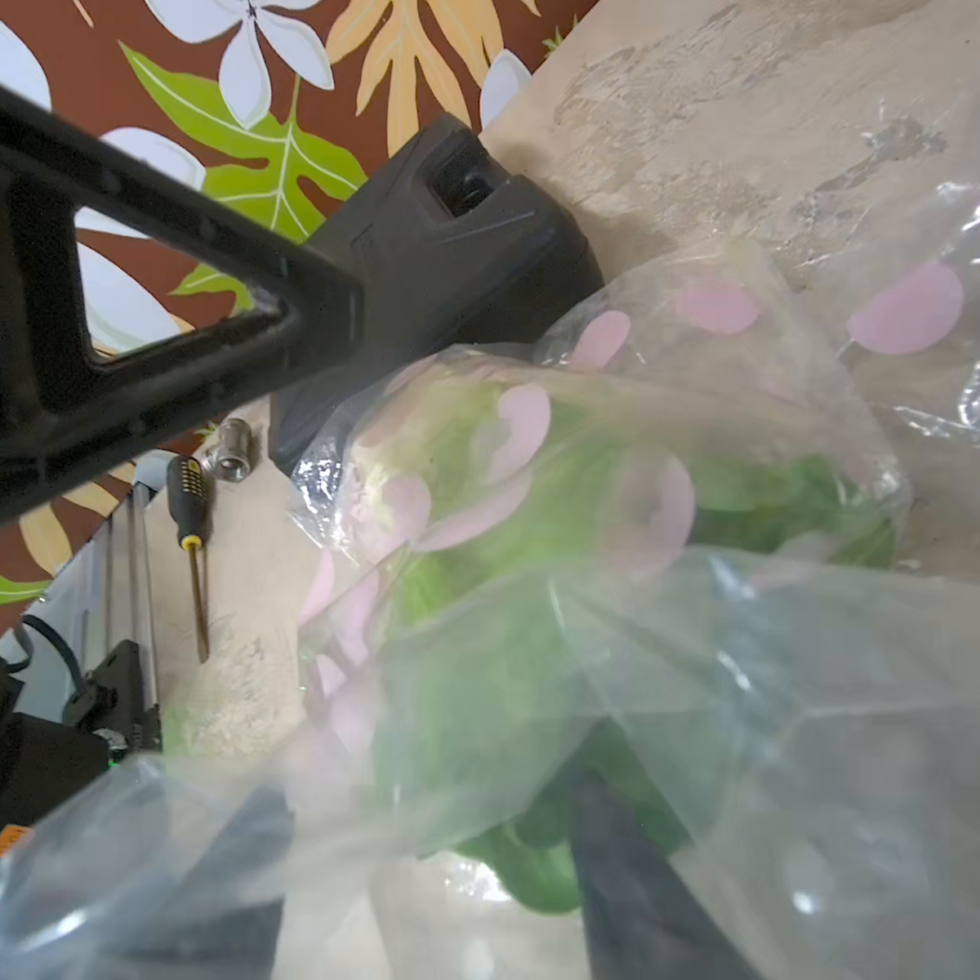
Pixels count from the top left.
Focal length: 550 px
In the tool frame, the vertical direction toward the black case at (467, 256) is up.
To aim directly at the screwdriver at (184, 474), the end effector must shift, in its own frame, down.
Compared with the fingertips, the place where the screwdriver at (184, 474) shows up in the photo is higher.
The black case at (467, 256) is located 235 mm from the end effector's fingertips.
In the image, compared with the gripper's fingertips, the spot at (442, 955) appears lower.
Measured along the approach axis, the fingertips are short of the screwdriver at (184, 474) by 337 mm.
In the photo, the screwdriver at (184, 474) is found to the left of the gripper.
